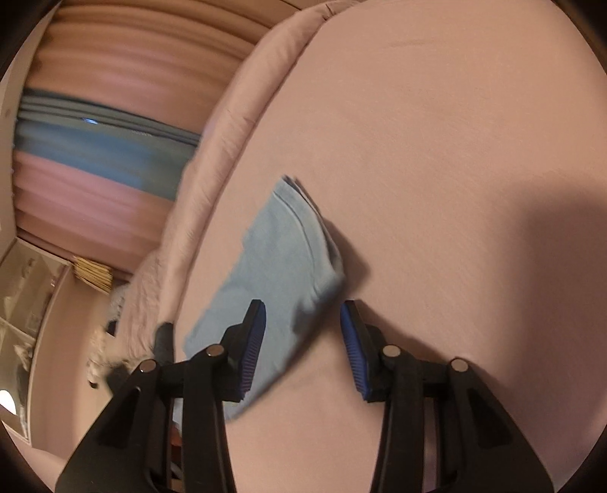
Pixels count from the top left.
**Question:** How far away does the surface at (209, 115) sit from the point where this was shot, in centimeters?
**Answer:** About 110.1 centimeters.

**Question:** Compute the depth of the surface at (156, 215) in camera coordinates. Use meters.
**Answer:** About 1.427 meters.

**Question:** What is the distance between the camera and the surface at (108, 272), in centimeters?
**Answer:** About 141.0 centimeters.

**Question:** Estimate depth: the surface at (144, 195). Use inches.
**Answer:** About 51.2 inches.

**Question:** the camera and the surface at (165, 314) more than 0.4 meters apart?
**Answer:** Yes.

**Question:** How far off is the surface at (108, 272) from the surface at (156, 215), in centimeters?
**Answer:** About 66.8 centimeters.

